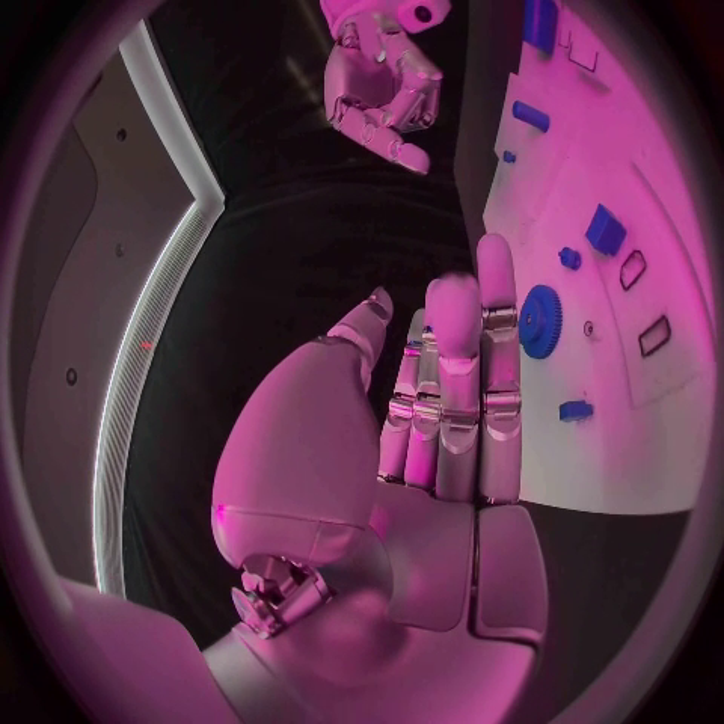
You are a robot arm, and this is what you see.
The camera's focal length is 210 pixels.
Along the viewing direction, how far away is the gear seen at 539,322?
Roughly 15.3 cm.
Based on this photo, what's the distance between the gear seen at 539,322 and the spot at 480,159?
I'd say 34.0 cm.
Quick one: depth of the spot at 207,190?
The camera is 111.3 cm from the spot at 207,190.
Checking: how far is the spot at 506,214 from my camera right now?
Maybe 23.2 cm.
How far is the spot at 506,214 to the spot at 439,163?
Just about 111.7 cm.
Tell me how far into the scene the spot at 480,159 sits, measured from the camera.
29.6 cm.
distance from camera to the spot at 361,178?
The camera is 102.8 cm from the spot at 361,178.
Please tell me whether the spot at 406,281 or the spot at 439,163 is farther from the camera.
It's the spot at 439,163.
